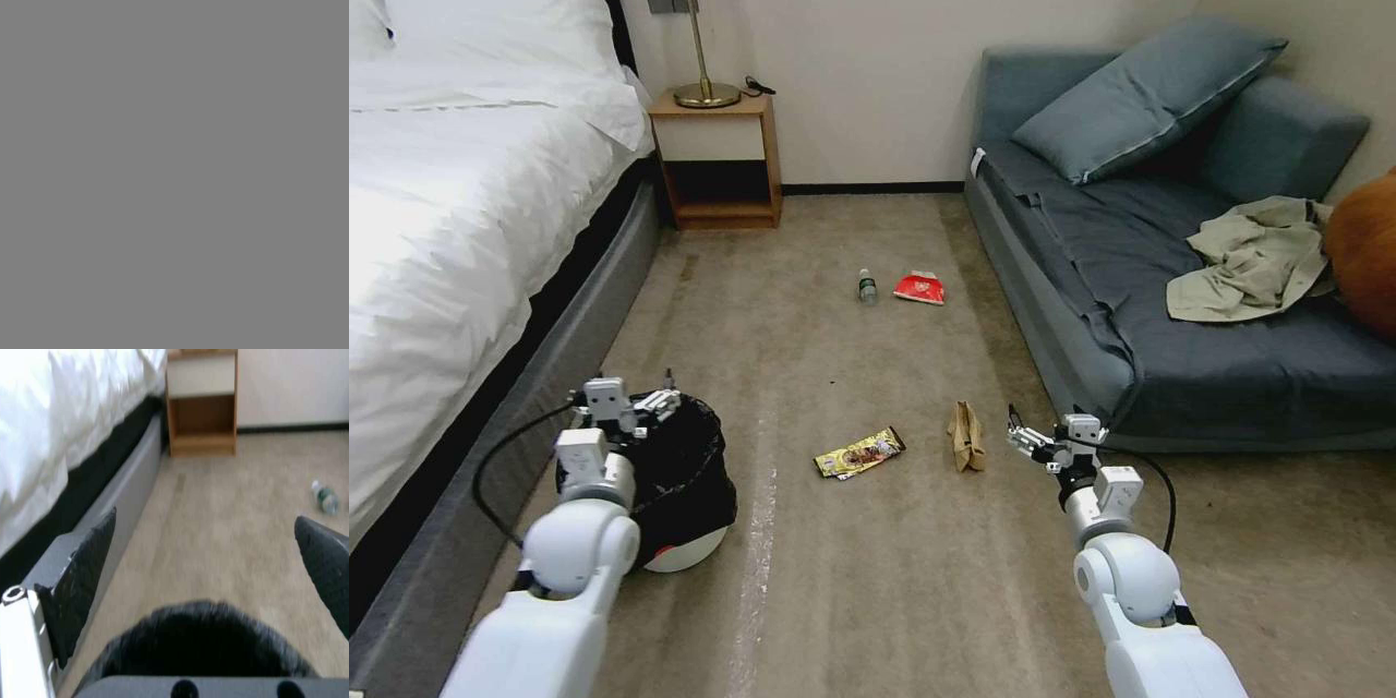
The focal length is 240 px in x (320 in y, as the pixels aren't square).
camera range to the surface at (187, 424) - 66 in.
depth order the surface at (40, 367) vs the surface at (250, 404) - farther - The surface at (250, 404).
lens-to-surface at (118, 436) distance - 36 in.
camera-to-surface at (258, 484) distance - 44 in.
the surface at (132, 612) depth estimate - 26 in.
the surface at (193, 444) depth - 57 in.
